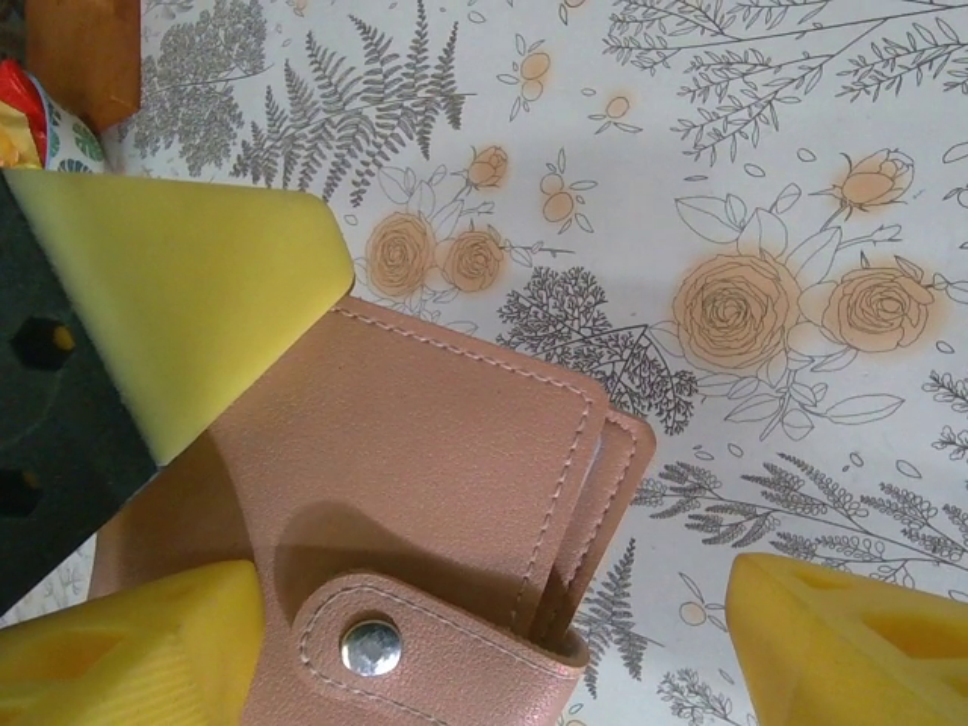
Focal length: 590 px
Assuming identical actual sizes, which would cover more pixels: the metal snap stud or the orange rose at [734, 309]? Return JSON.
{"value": "the metal snap stud"}
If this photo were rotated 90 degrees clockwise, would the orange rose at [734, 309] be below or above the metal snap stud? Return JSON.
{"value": "below"}
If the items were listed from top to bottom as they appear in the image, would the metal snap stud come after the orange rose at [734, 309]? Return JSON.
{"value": "yes"}
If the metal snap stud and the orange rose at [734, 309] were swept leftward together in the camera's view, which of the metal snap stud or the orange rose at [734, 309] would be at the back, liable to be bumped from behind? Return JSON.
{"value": "the orange rose"}
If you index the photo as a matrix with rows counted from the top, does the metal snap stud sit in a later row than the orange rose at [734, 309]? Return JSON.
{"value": "yes"}
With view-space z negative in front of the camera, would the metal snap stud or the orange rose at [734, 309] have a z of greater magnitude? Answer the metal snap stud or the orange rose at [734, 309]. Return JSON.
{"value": "the orange rose"}
